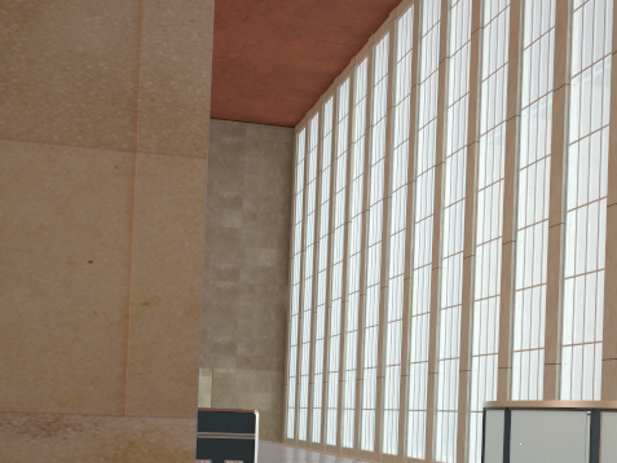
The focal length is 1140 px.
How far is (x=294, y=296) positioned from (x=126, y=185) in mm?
54106

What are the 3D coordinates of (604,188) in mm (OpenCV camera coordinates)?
(6864, -1035, 26383)

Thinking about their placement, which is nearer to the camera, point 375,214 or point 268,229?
point 375,214

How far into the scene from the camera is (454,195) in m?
37.2

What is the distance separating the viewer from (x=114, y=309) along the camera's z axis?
29.9 feet

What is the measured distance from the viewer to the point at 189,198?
30.6ft

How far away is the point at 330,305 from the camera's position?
5378 cm

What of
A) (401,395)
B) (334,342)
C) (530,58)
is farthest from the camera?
(334,342)

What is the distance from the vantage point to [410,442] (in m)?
39.8

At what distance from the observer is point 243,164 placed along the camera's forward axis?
64996 mm

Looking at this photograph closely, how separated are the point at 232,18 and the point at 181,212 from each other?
40235 millimetres

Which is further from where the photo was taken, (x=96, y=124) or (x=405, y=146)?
(x=405, y=146)

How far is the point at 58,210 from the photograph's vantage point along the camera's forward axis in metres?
9.15

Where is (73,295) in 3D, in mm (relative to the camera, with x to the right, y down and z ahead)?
(-1800, 506, 9075)

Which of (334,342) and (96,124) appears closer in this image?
(96,124)

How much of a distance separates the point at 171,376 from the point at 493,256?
2497 cm

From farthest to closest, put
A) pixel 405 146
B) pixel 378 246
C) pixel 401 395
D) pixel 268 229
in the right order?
pixel 268 229 > pixel 378 246 > pixel 405 146 > pixel 401 395

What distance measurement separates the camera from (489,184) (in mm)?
34082

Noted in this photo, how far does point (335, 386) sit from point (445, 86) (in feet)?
59.0

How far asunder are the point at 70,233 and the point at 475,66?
28.1 meters

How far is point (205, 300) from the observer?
208ft

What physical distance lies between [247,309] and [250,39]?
17.9 metres

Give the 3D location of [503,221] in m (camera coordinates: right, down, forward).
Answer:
(5.50, -0.30, 32.22)
